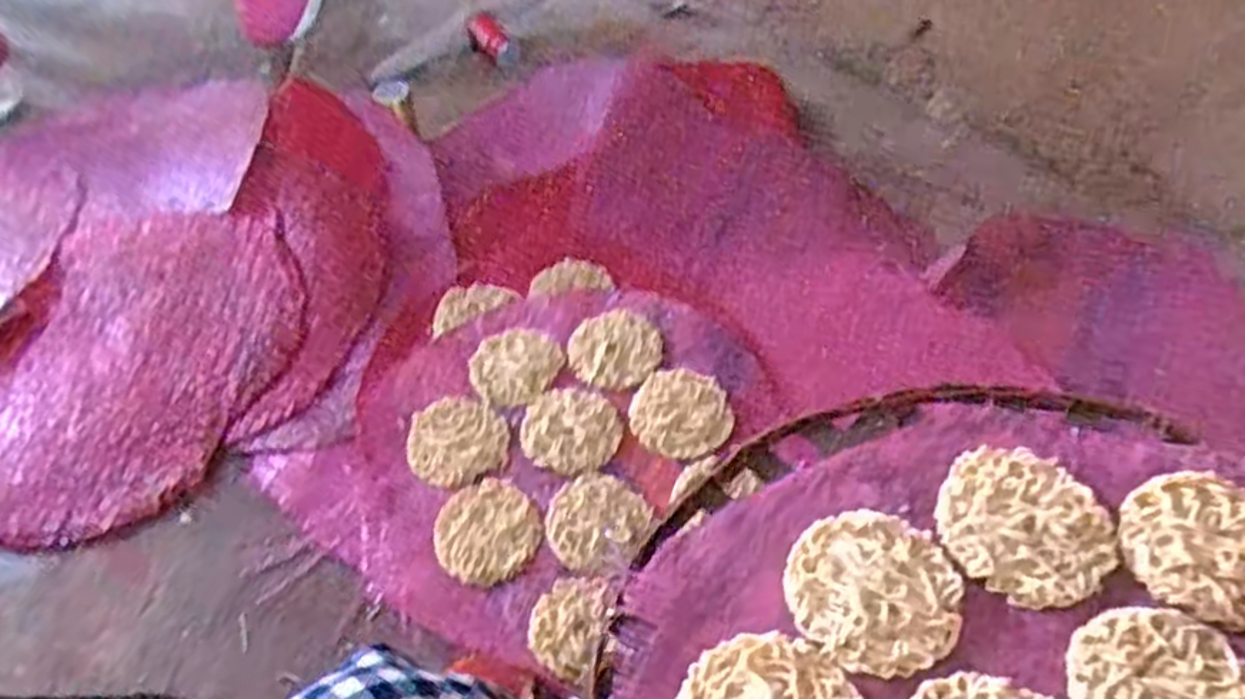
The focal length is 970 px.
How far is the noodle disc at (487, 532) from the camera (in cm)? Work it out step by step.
Edges: (432, 532), (543, 532)
Actual size ≈ 7.9 cm
Apparent size = 543 - 432 = 111 px
Distance from the camera = focal length * actual size / apparent size = 970 * 7.9 / 111 = 69.0 cm
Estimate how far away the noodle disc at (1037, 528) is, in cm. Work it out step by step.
Edges: (934, 528), (1115, 528)
Actual size ≈ 8.5 cm
Apparent size = 1115 - 934 = 181 px
Distance from the camera = focal length * actual size / apparent size = 970 * 8.5 / 181 = 45.6 cm
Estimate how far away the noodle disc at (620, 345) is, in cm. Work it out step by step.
Edges: (565, 349), (663, 349)
Actual size ≈ 8.1 cm
Apparent size = 663 - 565 = 98 px
Distance from the camera = focal length * actual size / apparent size = 970 * 8.1 / 98 = 80.2 cm
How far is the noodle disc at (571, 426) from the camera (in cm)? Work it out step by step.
Edges: (519, 430), (624, 430)
Actual size ≈ 8.1 cm
Apparent size = 624 - 519 = 105 px
Distance from the camera = focal length * actual size / apparent size = 970 * 8.1 / 105 = 74.8 cm
